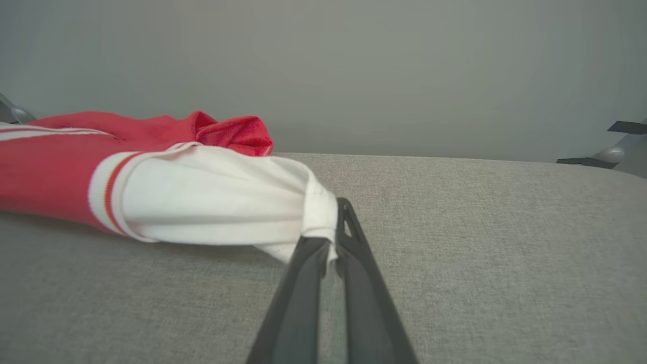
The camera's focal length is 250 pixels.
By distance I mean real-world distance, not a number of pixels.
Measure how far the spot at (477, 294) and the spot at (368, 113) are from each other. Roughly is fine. around 31 centimeters
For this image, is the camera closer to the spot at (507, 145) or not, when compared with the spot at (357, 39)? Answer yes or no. no
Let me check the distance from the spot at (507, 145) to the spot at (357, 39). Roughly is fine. around 33 centimeters
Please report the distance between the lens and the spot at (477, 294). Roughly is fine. around 15 centimeters
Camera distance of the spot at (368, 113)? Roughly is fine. around 40 centimeters
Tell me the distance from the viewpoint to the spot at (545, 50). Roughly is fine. around 30 centimeters
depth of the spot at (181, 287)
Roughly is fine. around 15 centimeters
